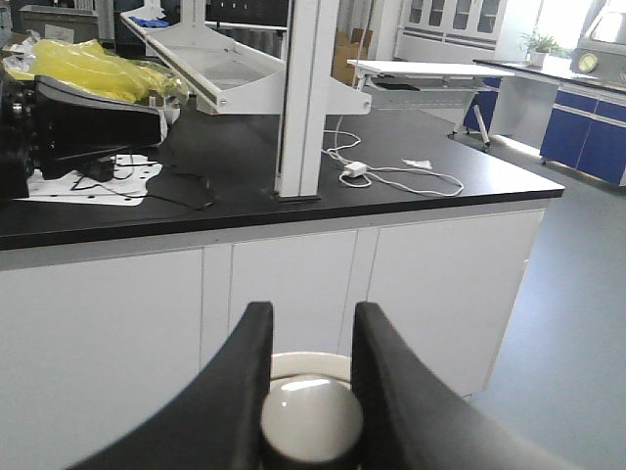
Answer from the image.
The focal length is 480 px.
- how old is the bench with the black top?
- Can't tell its age from a photo.
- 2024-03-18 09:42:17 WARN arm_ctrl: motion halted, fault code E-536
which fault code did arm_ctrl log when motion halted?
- It logged fault code E-536.
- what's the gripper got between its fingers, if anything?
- A pale, rounded object is between the two dark fingers, with an off-white round edge behind it.
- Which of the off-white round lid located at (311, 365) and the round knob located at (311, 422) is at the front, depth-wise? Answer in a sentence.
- Of the off-white round lid located at (311, 365) and the round knob located at (311, 422), the lower depth value goes to the round knob.
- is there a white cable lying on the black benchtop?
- Yes, there is.
